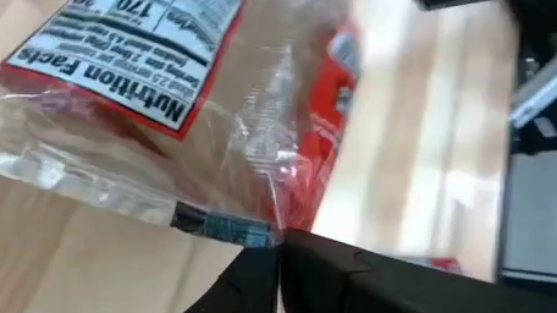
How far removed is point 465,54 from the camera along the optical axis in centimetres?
35.5

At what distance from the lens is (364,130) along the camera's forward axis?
0.759 ft

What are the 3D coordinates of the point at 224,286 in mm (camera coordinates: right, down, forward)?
(-10, 23, 68)

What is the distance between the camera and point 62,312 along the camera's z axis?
106 millimetres

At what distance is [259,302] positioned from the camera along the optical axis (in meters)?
0.063

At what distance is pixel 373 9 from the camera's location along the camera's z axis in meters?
0.250

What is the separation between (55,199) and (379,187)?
0.177m

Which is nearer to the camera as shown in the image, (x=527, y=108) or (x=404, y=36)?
(x=404, y=36)

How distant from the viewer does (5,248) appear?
98 millimetres

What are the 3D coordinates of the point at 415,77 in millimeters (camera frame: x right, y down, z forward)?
(93, -54, 284)

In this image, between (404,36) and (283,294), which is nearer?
(283,294)

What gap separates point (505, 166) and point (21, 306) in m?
0.419

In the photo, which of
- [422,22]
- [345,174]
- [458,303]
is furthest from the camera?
[422,22]

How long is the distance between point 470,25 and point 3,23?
1.203 ft

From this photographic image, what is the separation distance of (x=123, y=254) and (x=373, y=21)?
200 millimetres

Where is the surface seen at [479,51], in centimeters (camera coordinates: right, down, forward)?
(17.9, -9.3, 37.8)

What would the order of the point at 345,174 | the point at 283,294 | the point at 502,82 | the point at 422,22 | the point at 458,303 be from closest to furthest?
the point at 458,303 < the point at 283,294 < the point at 345,174 < the point at 422,22 < the point at 502,82

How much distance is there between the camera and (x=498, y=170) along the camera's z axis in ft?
1.278

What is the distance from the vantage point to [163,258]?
0.430ft

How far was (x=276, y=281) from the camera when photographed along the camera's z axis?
76 mm

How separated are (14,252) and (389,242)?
0.645 feet

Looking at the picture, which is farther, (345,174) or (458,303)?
(345,174)

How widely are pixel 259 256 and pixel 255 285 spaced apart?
1.4 centimetres
